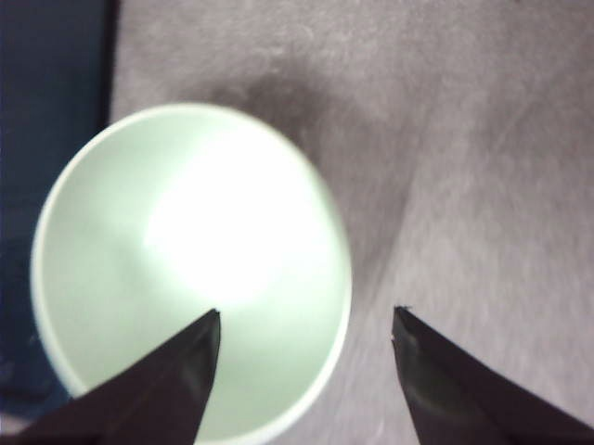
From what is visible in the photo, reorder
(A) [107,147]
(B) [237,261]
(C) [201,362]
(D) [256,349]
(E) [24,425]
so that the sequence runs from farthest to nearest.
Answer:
(E) [24,425] → (B) [237,261] → (D) [256,349] → (A) [107,147] → (C) [201,362]

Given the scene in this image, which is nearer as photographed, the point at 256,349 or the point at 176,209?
the point at 256,349

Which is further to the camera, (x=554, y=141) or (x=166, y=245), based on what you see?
(x=166, y=245)

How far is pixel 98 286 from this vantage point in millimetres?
208

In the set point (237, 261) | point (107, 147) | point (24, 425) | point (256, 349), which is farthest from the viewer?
point (24, 425)

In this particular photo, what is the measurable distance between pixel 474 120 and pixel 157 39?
167 millimetres

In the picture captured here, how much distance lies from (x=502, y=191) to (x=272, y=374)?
0.132 meters

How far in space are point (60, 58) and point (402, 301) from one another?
22.4 centimetres

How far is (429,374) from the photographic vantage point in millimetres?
94

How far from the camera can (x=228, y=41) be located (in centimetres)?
21.6

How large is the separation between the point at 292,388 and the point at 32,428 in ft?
0.366

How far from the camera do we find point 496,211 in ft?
0.635

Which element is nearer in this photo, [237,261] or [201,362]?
[201,362]

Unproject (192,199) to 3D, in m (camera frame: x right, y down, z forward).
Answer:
(-0.060, -0.012, 0.225)

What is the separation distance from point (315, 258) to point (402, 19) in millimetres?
119

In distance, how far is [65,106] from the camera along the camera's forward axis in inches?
9.13

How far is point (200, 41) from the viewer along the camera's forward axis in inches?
8.62

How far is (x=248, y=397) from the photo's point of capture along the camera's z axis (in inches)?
7.16

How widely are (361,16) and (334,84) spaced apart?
3.4 centimetres

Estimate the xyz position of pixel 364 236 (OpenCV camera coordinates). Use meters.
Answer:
(0.029, 0.008, 0.207)

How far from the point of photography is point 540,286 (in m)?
0.191

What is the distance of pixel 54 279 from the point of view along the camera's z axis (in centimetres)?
18.8

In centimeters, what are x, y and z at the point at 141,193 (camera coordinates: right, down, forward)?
(-8.2, -1.4, 21.1)
